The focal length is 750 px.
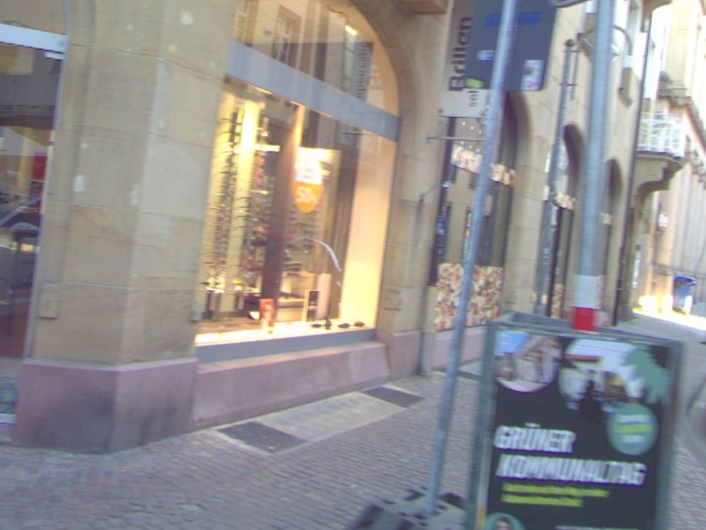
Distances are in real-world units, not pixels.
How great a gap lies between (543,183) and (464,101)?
4.62 metres

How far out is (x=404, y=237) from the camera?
7678 mm

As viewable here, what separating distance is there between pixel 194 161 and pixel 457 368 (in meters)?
5.46

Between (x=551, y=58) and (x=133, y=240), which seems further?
(x=133, y=240)

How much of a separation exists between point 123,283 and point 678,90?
2636cm

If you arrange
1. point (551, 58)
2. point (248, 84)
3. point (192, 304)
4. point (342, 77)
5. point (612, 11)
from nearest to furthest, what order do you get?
point (612, 11)
point (551, 58)
point (192, 304)
point (248, 84)
point (342, 77)

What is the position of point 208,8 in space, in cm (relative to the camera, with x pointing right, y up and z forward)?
(-91, 155, 457)

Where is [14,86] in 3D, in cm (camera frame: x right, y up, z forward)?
(-653, 329, 1383)

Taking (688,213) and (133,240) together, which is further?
(688,213)

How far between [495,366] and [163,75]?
6.72m

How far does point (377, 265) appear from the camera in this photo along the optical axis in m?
7.88

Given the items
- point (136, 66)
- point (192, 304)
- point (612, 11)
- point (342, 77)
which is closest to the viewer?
point (612, 11)

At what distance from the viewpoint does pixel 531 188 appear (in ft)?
37.3

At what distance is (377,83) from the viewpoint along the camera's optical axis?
7925 millimetres

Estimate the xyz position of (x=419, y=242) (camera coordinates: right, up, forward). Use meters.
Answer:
(0.68, 0.23, 7.92)

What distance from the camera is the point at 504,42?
10.8ft

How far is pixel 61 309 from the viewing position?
884 cm

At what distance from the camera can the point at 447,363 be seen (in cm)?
896

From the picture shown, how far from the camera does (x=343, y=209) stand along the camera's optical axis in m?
8.24

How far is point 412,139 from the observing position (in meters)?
7.64

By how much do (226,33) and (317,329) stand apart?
9.82 feet

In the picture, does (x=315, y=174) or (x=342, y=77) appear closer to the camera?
(x=315, y=174)

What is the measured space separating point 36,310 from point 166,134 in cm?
499
